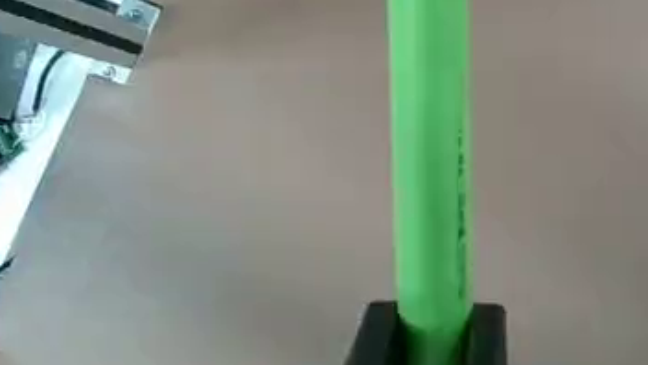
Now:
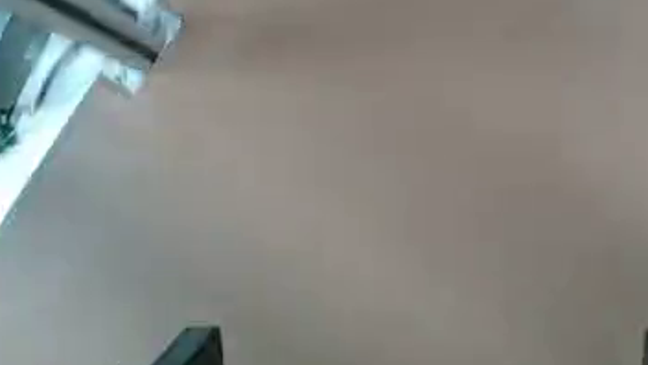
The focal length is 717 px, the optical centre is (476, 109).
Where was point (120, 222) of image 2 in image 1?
[129, 214]
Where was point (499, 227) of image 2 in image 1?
[495, 178]
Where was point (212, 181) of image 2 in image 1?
[211, 165]
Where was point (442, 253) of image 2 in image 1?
hidden
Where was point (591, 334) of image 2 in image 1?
[598, 274]
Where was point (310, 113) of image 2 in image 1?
[296, 86]
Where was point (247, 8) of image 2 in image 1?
out of view
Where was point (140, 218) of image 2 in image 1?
[148, 208]
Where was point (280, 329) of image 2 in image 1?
[294, 300]
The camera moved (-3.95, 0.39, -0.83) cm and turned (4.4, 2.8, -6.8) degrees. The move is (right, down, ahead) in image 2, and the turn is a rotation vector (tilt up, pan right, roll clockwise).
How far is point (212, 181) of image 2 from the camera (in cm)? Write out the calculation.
Same point in image 1: (211, 165)
Lens distortion: small
Corrected for the turn = (211, 165) rotated by (-4.4, -2.8, 6.8) degrees = (160, 187)
Shift in x = 160 - 212 = -52 px
Pixels from centre = 160 - 476 = -316 px
Depth = (focal length · move right - pixels from centre · move ahead) / shift = (717 · (-3.95) - (-316) · (-0.83)) / (-52) = (-2832.15 - 262.28) / (-52) = -3094.43 / (-52) = 59.5 cm
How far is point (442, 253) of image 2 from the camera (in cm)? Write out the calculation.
Same point in image 1: hidden, so can't triangulate
Depth ≈ 57.2 cm
